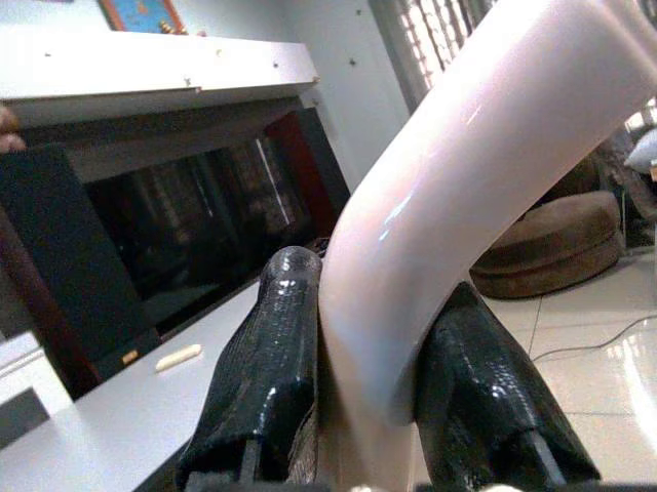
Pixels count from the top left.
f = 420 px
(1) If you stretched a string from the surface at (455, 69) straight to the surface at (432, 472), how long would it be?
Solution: 6.4 centimetres
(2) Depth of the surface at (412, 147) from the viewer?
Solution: 6.4 centimetres
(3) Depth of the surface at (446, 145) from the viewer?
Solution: 6.1 centimetres
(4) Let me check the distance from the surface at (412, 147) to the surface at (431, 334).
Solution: 3.0 centimetres
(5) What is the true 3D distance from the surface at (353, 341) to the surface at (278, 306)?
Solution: 1.3 centimetres
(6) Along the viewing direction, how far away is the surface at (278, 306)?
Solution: 6.7 centimetres
